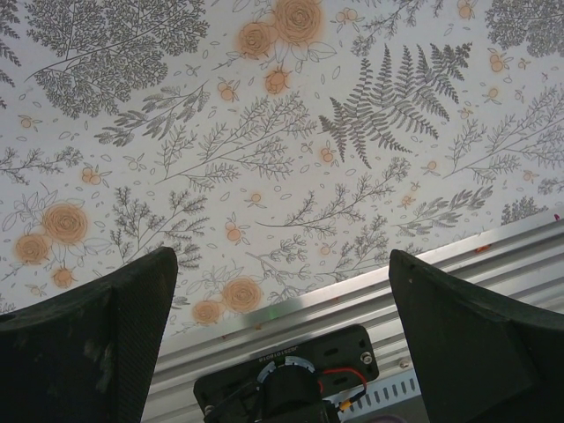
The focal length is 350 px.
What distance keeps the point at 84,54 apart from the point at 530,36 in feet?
1.329

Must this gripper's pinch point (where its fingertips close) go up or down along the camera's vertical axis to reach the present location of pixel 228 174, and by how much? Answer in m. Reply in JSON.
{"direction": "up", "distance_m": 0.055}

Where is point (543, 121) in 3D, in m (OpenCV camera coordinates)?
(0.267, -0.092, 0.344)

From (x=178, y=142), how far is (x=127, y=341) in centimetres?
24.3

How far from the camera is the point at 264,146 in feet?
1.062

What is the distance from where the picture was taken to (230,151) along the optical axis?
32.1 cm

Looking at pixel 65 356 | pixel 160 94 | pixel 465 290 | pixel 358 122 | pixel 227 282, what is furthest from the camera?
pixel 227 282

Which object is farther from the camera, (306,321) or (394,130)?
(306,321)

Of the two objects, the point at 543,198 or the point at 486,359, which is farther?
the point at 543,198

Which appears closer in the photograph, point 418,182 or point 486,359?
point 486,359

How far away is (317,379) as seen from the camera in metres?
0.365

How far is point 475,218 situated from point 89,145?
38.8cm

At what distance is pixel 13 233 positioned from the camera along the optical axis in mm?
320

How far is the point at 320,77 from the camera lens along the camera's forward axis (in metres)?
0.313

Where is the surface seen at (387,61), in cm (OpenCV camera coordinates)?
(10.0, -13.9, 31.5)

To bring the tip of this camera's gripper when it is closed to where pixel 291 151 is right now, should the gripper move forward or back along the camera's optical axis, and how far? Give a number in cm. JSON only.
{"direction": "forward", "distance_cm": 17.8}

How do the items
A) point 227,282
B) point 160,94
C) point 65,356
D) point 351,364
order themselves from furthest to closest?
point 351,364 → point 227,282 → point 160,94 → point 65,356

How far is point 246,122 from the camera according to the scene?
31.6 centimetres

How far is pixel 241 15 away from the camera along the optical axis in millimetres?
294

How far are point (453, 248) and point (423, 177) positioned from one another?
0.088 m

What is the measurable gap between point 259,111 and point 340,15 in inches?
4.31

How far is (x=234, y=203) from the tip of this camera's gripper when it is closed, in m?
0.192

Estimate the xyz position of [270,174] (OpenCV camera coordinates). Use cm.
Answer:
(-0.8, -3.6, 33.0)

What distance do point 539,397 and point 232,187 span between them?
28.6cm

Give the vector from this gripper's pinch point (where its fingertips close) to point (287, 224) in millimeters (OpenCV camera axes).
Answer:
(8, -7, 195)

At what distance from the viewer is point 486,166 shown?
0.350 m

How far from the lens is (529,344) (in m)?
0.069
